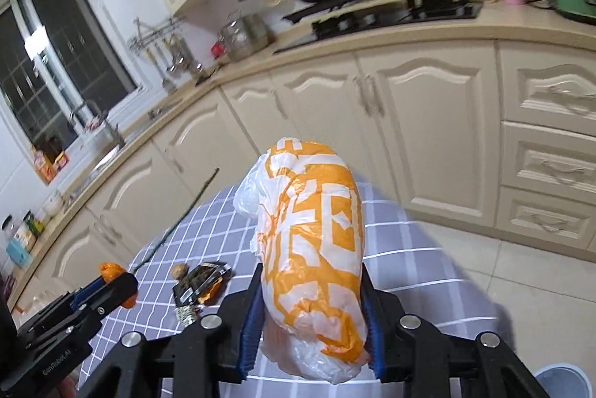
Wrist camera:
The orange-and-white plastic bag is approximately 3.8 centimeters in width.
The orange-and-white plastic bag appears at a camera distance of 11.6 centimeters.
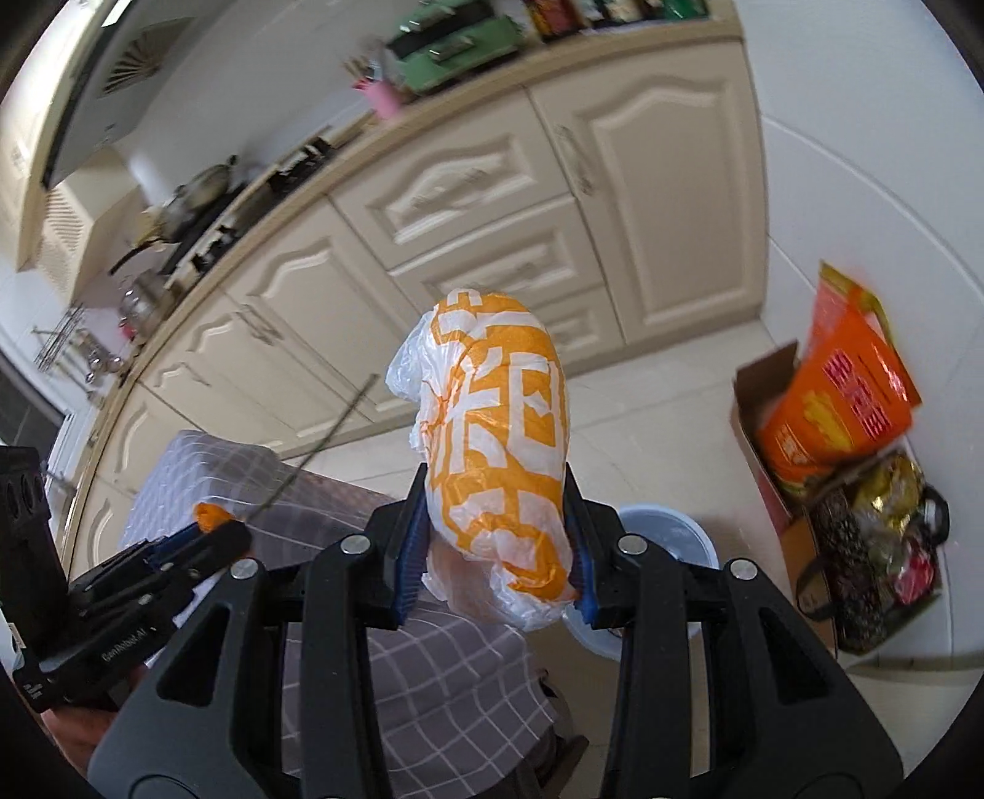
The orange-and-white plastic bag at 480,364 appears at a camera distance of 11.7 centimeters.
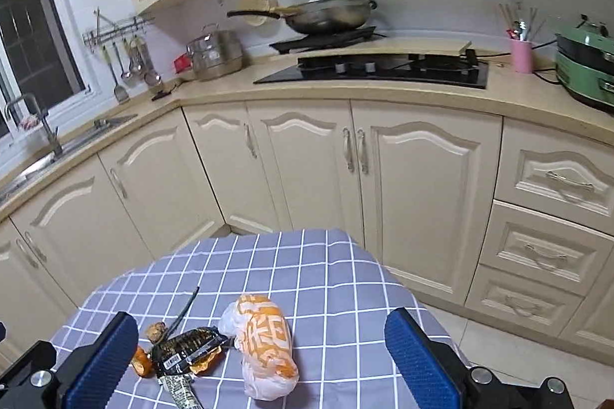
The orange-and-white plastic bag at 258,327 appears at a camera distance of 27.6 centimeters.
